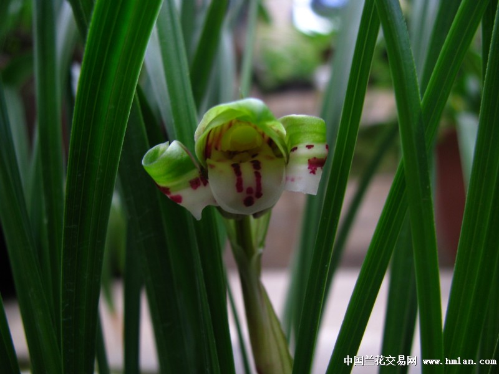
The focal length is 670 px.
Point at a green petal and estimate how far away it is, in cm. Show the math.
Location: (241, 115)
Edges: (198, 126), (277, 121)
Apparent span = sqrt((277 - 198)^2 + (126 - 121)^2) = 79 px
Real span: about 1.7 cm
Depth = focal length * real span / apparent span = 670 * 1.7 / 79 = 14.4 cm
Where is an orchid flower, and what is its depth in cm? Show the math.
Location: (241, 159)
Edges: (151, 176), (327, 144)
Apparent span = sqrt((327 - 151)^2 + (176 - 144)^2) = 179 px
Real span: about 3.9 cm
Depth = focal length * real span / apparent span = 670 * 3.9 / 179 = 14.6 cm
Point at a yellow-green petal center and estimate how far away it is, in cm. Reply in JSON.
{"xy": [241, 138], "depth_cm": 15.1}
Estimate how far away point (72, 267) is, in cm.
14.6
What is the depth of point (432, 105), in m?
0.15
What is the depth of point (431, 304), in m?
0.14
